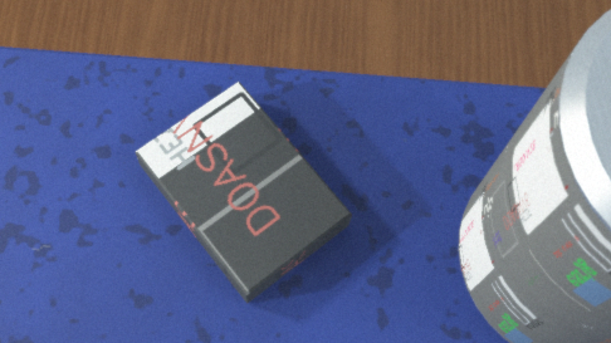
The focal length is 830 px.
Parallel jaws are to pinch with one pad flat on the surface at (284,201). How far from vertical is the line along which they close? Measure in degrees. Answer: 0°.
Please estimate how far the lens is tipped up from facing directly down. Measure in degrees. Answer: 21°.
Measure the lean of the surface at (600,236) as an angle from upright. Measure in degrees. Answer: 0°.
